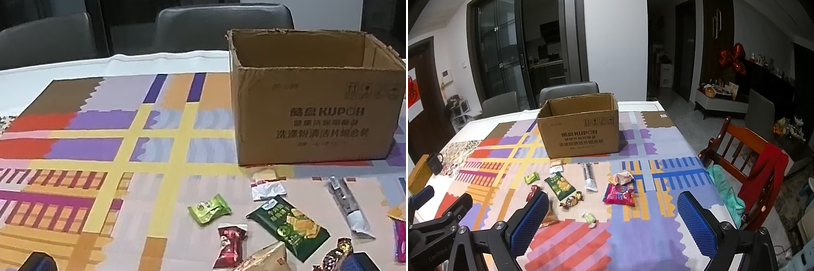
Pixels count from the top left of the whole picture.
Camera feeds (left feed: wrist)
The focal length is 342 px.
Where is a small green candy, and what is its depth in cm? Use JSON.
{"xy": [208, 210], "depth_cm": 40.9}
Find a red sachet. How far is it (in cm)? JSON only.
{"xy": [229, 249], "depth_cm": 35.2}
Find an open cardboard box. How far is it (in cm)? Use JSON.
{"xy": [316, 103], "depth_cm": 41.0}
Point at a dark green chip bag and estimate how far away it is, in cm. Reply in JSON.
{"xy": [290, 228], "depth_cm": 37.6}
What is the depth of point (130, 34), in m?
3.264
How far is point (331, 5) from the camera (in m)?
1.410
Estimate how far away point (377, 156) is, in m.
0.463
